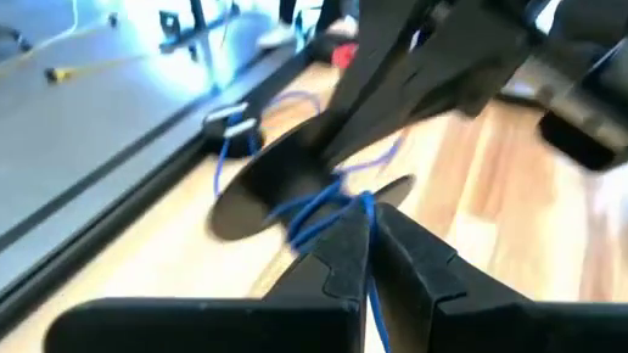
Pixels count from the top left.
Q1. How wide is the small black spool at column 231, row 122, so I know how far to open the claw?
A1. Looks like 6.4 centimeters.

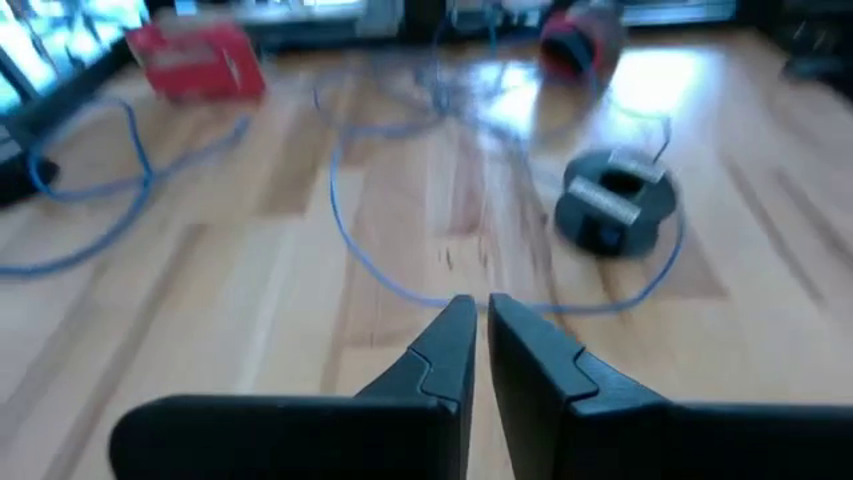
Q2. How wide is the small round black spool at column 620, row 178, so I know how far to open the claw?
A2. Looks like 6.1 centimeters.

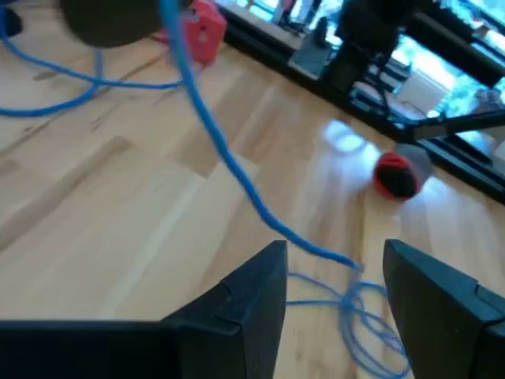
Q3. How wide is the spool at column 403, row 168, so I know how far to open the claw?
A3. Looks like 5.9 centimeters.

